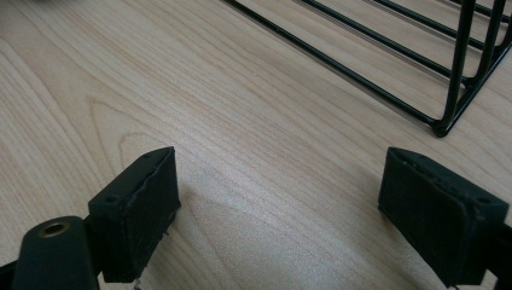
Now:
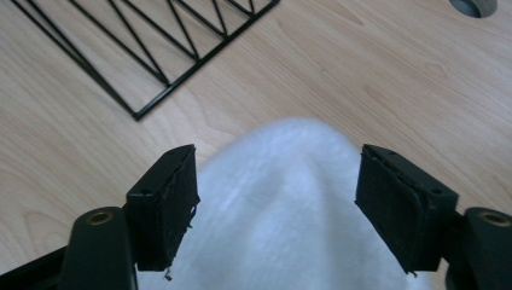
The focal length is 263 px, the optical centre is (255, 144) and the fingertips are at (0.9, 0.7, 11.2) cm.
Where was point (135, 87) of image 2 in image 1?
[412, 89]
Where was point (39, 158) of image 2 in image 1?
[300, 196]
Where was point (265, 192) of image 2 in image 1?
out of view
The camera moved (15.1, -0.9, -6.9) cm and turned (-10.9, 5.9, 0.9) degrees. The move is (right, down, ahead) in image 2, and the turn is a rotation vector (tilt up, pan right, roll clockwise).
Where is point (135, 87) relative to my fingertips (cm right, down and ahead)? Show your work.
Same point in image 1: (412, 89)
Lens distortion: small
Corrected for the turn = (412, 89) rotated by (10.9, -5.9, -0.9) degrees = (384, 36)
Parallax in x = 384 - 135 = 249 px
Pixels from centre = 384 - 255 = 129 px
Depth = (focal length * move right - pixels from centre * move ahead) / parallax = (263 * 15.1 - 129 * (-6.9)) / 249 = (3971.3 - (-890.1)) / 249 = 4861.4 / 249 = 19.5 cm
Right of the camera = (x - centre x) * depth / focal length = (135 - 255) * 19.5 / 263 = -8.9 cm
Down from the camera = (y - centre y) * depth / focal length = (87 - 144) * 19.5 / 263 = -4.2 cm
Offset = (right, down, depth) - fingertips = (-8.9, -4.2, 19.5) - (0.9, 0.7, 11.2) = (-9.8, -4.9, 8.3) cm
Between the fingers? no
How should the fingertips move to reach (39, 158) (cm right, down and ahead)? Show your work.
Same point in image 1: (300, 196)
Lens distortion: small
Corrected for the turn = (300, 196) rotated by (10.9, -5.9, -0.9) degrees = (272, 144)
Parallax in x = 272 - 39 = 233 px
Pixels from centre = 272 - 255 = 17 px
Depth = (focal length * move right - pixels from centre * move ahead) / parallax = (263 * 15.1 - 17 * (-6.9)) / 233 = (3971.3 - (-117.3)) / 233 = 4088.6 / 233 = 17.5 cm
Right of the camera: about -14.5 cm
Down from the camera: about 1.0 cm
Offset = (right, down, depth) - fingertips = (-14.5, 1.0, 17.5) - (0.9, 0.7, 11.2) = (-15.4, 0.3, 6.3) cm
Between the fingers? no
